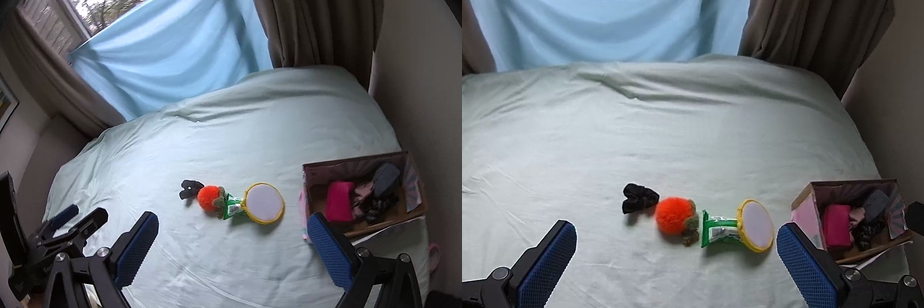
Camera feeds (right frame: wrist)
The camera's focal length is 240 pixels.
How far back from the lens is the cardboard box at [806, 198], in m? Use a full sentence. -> Looking through the camera, the cardboard box at [806, 198] is about 0.418 m away.
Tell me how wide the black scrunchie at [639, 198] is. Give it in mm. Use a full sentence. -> The black scrunchie at [639, 198] is roughly 66 mm across.
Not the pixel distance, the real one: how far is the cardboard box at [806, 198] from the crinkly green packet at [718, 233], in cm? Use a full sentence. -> The distance from the cardboard box at [806, 198] to the crinkly green packet at [718, 233] is 18.9 cm.
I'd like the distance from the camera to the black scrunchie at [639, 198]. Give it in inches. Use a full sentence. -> The black scrunchie at [639, 198] has a depth from the camera of 17.9 in.
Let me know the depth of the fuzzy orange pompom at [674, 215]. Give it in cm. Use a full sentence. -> The camera sees the fuzzy orange pompom at [674, 215] at a depth of 42.5 cm.
